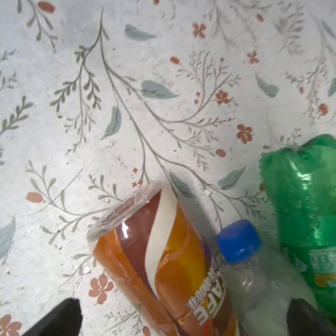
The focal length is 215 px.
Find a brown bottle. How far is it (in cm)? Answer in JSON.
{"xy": [165, 267], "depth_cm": 11.1}
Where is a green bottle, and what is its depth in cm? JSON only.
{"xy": [322, 226], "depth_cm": 14.8}
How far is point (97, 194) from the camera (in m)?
0.163
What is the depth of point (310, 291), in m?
0.151
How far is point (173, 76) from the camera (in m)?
0.181
